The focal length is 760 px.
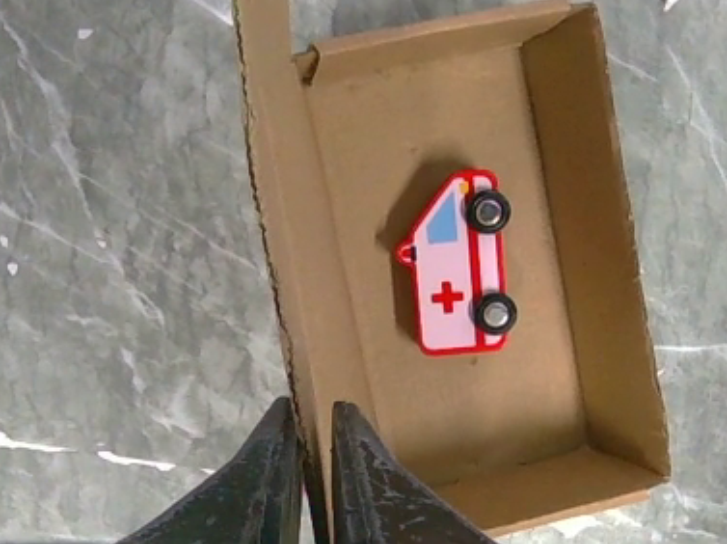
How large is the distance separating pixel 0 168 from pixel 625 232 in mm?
233

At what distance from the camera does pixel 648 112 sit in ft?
1.06

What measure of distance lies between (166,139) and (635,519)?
257 millimetres

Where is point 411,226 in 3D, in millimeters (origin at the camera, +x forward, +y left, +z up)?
(308, -19, 18)

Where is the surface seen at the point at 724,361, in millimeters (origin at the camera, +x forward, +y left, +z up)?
(335, -157, -40)

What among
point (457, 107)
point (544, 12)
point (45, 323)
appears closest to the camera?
point (544, 12)

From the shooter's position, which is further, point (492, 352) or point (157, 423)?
point (492, 352)

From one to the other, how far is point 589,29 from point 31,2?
20.2cm

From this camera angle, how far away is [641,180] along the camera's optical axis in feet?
1.06

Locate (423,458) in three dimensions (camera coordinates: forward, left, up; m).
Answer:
(0.315, -0.025, -0.078)

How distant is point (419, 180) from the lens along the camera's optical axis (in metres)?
0.31

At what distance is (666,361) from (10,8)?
30.0 cm

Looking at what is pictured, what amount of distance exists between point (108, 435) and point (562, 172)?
20.7 centimetres

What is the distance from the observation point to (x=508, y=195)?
0.31 metres

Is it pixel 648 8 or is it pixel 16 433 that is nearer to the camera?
pixel 16 433

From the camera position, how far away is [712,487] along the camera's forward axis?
33.8 cm

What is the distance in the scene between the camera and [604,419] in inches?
12.19

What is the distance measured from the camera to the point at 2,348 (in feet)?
0.94

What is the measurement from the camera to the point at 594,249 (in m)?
0.29

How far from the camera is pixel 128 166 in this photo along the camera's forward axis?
290 millimetres

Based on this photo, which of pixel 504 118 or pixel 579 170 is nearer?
pixel 579 170

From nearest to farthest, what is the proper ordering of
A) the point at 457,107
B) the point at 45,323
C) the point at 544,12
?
the point at 544,12 < the point at 45,323 < the point at 457,107

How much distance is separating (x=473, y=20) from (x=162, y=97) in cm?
11.9
